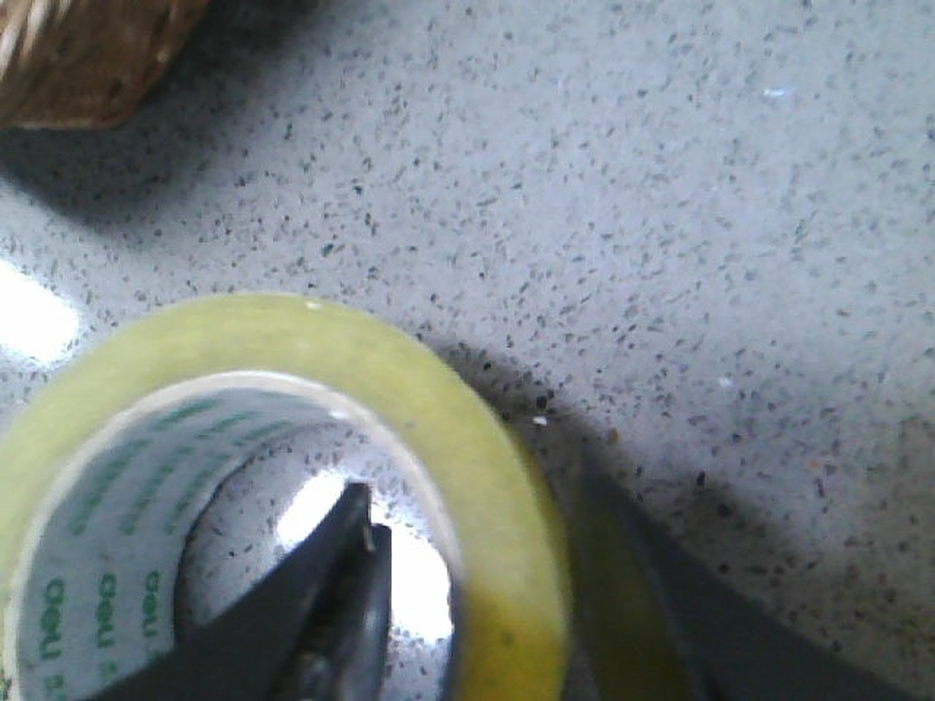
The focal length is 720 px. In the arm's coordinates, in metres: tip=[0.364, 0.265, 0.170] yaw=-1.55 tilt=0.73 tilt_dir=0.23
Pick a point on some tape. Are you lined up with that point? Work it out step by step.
Tape: at (504, 484)
Where the gripper would land if it went straight down: (481, 531)
Offset right in the picture ~ 0.004 m
Offset up in the picture ~ 0.007 m
Picture right, in the arm's axes = (cos(yaw), sin(yaw)) = (cos(-1.55), sin(-1.55)) = (0.021, -1.000)
Picture up, in the arm's axes = (-sin(yaw), cos(yaw)) = (1.000, 0.021)
Move = offset right * picture right + offset up * picture up = 0.004 * (0.021, -1.000) + 0.007 * (1.000, 0.021) = (0.007, -0.004) m
Goal = tip + move = (0.364, 0.265) + (0.007, -0.004) = (0.371, 0.261) m
Length of the move = sqrt(0.007**2 + (-0.004)**2) = 0.008 m
Lined up (within 0.02 m)? 0.008 < 0.02, so yes
